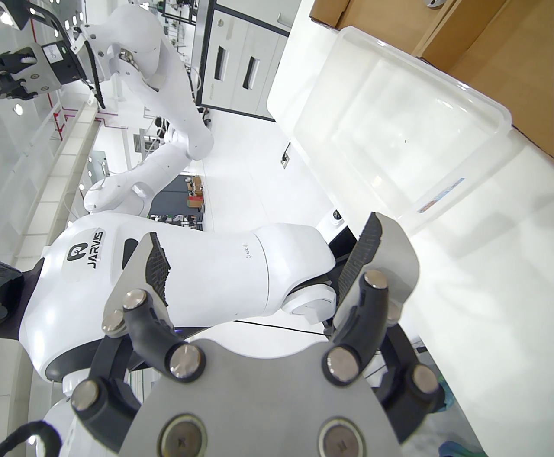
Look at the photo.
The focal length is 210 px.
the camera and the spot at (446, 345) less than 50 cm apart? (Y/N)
Y
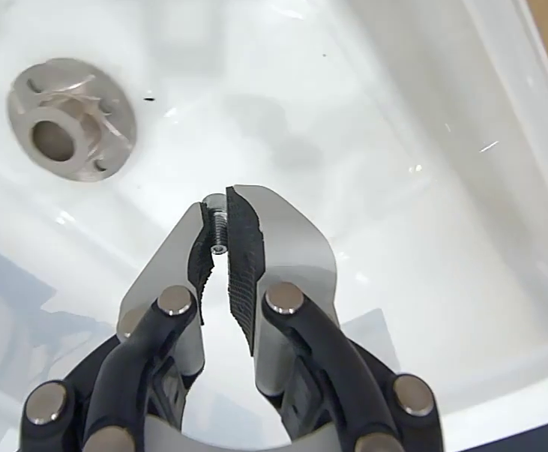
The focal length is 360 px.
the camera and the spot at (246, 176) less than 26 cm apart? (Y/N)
Y
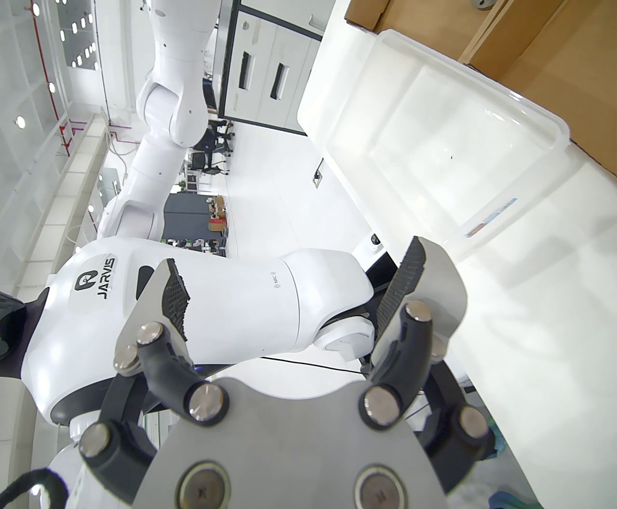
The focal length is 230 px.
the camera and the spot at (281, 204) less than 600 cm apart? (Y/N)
Y
